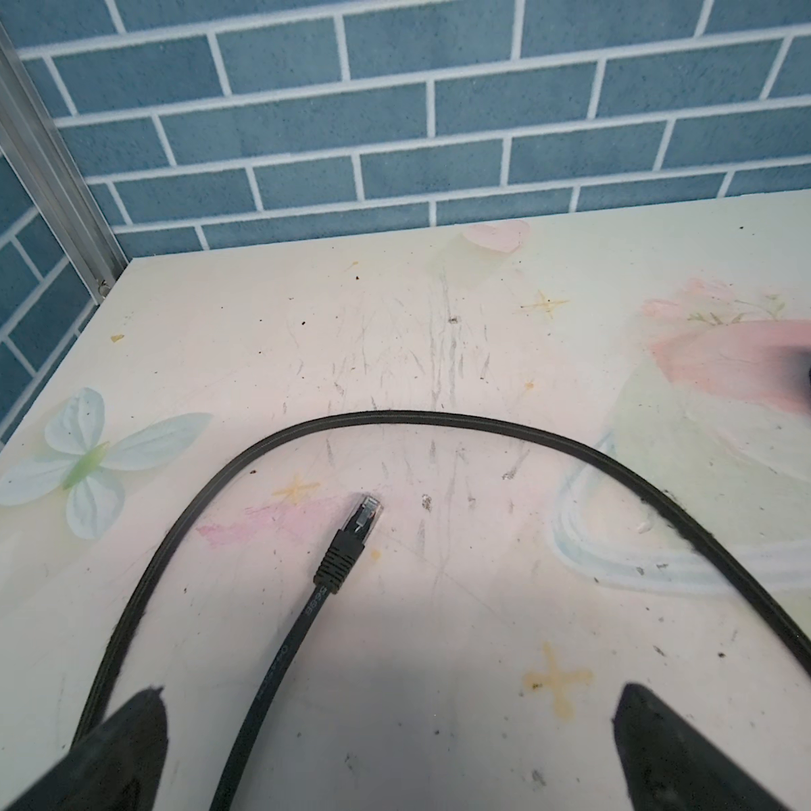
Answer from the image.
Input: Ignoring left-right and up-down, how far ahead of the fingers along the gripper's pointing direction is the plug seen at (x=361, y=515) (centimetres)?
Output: 10.9
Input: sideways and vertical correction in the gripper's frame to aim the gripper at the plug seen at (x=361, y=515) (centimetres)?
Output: 0.9 left, 3.3 down
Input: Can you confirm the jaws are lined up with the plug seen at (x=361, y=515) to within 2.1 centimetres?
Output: no
